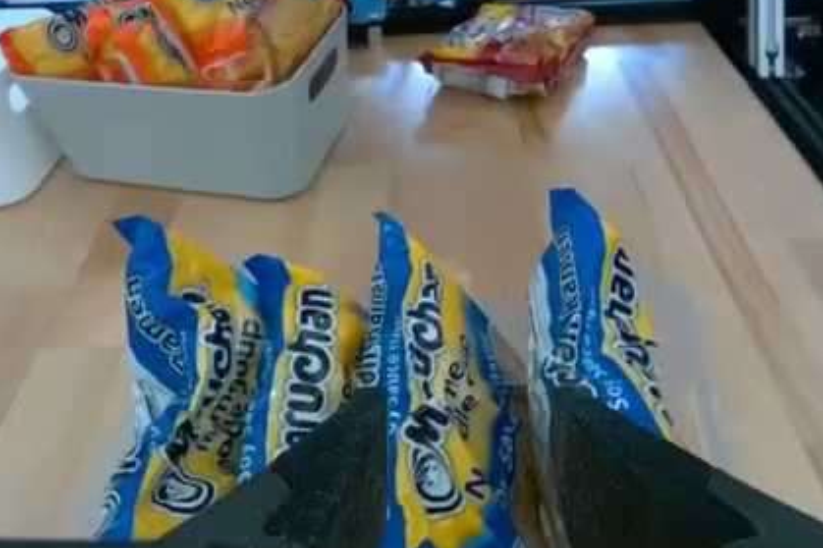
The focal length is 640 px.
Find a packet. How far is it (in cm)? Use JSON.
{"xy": [195, 325], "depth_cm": 20.3}
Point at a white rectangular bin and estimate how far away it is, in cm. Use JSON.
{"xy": [187, 138], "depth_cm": 39.3}
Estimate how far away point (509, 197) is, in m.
0.412
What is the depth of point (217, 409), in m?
0.201
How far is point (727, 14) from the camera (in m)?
0.557
